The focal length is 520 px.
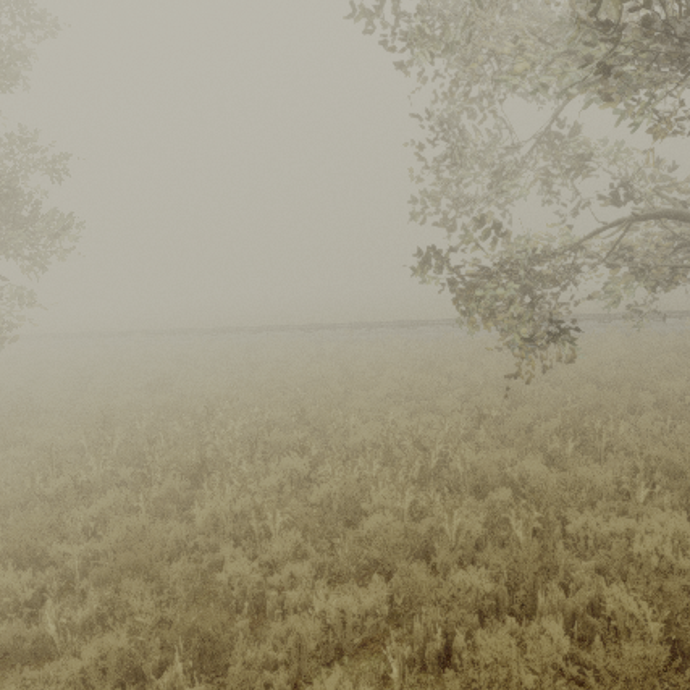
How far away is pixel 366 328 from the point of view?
26286 mm

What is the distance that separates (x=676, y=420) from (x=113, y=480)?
10.4 metres

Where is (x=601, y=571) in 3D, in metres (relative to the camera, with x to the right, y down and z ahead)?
(2.91, 2.51, 5.80)

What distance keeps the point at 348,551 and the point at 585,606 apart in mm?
2618

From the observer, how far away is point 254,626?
18.7 feet

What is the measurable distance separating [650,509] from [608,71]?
5327 mm

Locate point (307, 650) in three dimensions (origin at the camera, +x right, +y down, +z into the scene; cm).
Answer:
(-29, 267, 490)

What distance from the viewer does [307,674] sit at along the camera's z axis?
16.5 feet

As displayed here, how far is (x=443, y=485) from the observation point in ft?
26.5

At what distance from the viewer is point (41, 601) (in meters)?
6.57

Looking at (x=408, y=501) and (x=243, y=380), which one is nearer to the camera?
(x=408, y=501)

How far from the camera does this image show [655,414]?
33.2 feet

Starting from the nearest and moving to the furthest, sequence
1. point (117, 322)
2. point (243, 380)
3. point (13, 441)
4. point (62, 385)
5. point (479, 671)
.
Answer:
point (479, 671) < point (13, 441) < point (243, 380) < point (62, 385) < point (117, 322)

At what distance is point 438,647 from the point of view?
480cm

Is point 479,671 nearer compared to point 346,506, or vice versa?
point 479,671

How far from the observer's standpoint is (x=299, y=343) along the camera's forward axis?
23152 millimetres

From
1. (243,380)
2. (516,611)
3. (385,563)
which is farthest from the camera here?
(243,380)

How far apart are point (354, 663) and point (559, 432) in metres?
5.36

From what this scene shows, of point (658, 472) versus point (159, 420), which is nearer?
point (658, 472)

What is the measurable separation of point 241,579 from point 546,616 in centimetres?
329

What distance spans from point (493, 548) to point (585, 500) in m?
1.59

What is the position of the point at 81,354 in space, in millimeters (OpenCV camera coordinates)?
(-12742, 311, 26869)

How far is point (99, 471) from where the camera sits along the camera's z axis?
370 inches
